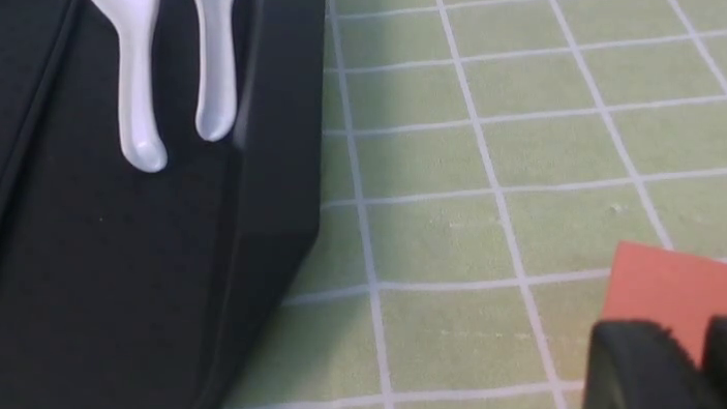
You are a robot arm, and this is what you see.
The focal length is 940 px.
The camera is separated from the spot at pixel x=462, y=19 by 15.6 in.
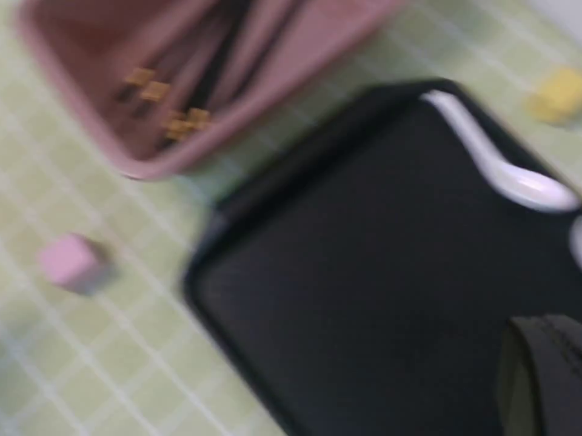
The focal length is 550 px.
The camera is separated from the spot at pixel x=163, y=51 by 22.8 in.
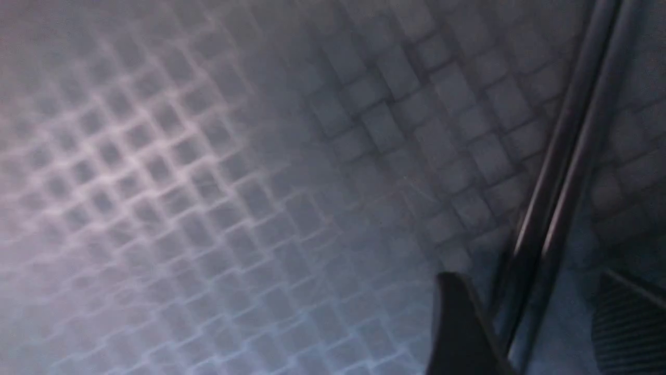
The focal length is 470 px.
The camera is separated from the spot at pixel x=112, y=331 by 6.2 in.
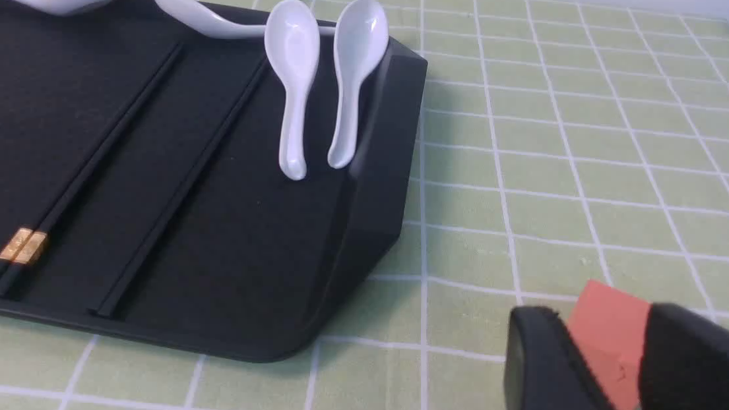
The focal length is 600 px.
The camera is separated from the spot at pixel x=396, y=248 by 12.2 in.
